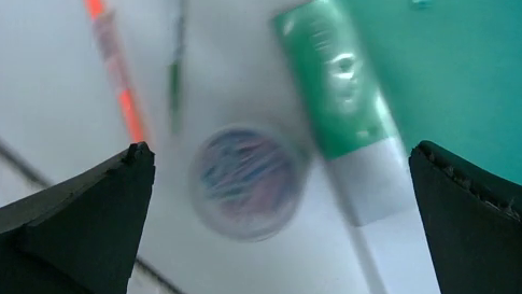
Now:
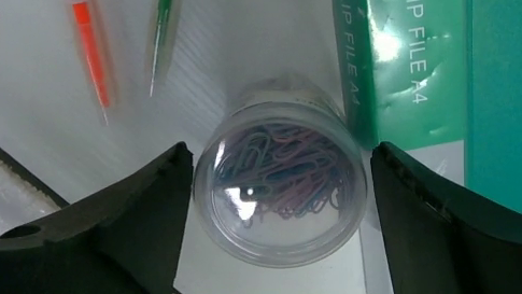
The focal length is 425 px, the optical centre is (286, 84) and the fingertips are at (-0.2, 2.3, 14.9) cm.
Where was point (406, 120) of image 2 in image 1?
[345, 127]
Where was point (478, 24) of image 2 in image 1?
[370, 50]
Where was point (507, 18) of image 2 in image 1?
[387, 42]
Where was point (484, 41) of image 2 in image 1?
[378, 60]
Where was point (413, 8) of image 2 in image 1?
[321, 48]
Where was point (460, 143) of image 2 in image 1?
[390, 140]
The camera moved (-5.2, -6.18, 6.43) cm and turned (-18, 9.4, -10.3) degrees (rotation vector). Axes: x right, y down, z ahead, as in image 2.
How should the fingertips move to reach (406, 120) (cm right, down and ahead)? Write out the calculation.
Match in image 1: (345, 127)
Lens distortion: small
Corrected for the turn = (345, 127) rotated by (18, -9.4, 10.3) degrees = (279, -4)
Disparity in x = 279 - 406 = -127 px
Pixels from centre = 279 - 286 = -7 px
Depth = (focal length * move right - pixels from centre * move ahead) / disparity = (425 * (-5.2) - (-7) * 6.43) / (-127) = (-2210 - (-45.01)) / (-127) = -2164.99 / (-127) = 17.0 cm
Right of the camera = (x - centre x) * depth / focal length = (406 - 286) * 17.0 / 425 = 4.8 cm
Down from the camera = (y - centre y) * depth / focal length = (120 - 84) * 17.0 / 425 = 1.4 cm
Offset = (right, down, depth) - fingertips = (4.8, 1.4, 17.0) - (-0.2, 2.3, 14.9) = (5.0, -0.9, 2.1) cm
Would closing now pinch that exact spot? no
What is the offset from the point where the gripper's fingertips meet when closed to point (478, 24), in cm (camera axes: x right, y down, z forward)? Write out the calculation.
Match in image 1: (370, 50)
Lens distortion: small
Corrected for the turn = (370, 50) rotated by (18, -9.4, 10.3) degrees = (320, -79)
Disparity in x = 320 - 478 = -158 px
Pixels from centre = 320 - 286 = 34 px
Depth = (focal length * move right - pixels from centre * move ahead) / disparity = (425 * (-5.2) - 34 * 6.43) / (-158) = (-2210 - 218.62) / (-158) = -2428.62 / (-158) = 15.4 cm
Right of the camera = (x - centre x) * depth / focal length = (478 - 286) * 15.4 / 425 = 7.0 cm
Down from the camera = (y - centre y) * depth / focal length = (24 - 84) * 15.4 / 425 = -2.2 cm
Offset = (right, down, depth) - fingertips = (7.0, -2.2, 15.4) - (-0.2, 2.3, 14.9) = (7.2, -4.5, 0.5) cm
Would closing now pinch that exact spot? no
